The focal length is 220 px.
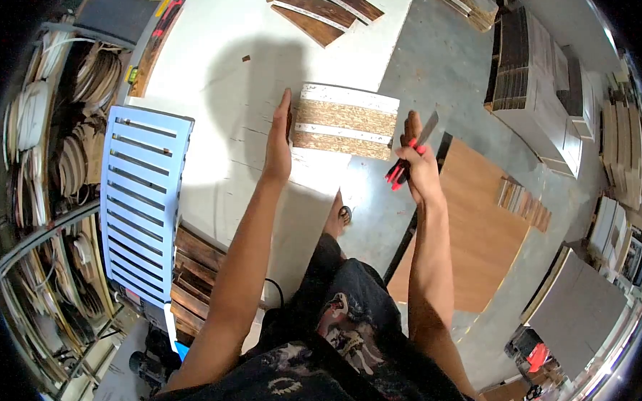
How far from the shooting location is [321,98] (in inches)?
14.78

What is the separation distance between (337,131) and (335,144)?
2.5cm

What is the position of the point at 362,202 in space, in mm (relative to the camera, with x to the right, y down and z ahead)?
(254, 11, 1331)

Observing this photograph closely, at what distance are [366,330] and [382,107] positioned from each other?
42.4 centimetres

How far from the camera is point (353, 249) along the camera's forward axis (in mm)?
1336

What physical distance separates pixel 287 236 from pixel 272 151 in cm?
22.9

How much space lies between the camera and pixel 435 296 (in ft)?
1.05

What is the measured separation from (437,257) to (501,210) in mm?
1243

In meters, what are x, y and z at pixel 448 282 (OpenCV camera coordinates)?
(0.222, 0.140, 0.320)

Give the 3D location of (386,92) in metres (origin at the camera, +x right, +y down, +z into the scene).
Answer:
(0.406, -0.679, 1.221)

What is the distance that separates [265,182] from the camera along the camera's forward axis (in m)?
0.35

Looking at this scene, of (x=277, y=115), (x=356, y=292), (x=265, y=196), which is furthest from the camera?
(x=356, y=292)

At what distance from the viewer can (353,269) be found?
596 millimetres

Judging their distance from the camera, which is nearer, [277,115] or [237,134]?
[277,115]

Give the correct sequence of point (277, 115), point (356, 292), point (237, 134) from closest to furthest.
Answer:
point (277, 115), point (237, 134), point (356, 292)

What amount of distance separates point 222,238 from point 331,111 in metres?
0.38

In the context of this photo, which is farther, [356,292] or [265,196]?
[356,292]

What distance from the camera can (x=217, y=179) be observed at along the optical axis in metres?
0.47

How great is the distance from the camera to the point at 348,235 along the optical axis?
4.424 ft

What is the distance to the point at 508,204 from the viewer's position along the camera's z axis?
1085 mm

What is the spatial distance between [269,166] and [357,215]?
41.30 inches

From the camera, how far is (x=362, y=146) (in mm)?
398

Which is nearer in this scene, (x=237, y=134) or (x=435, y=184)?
(x=435, y=184)
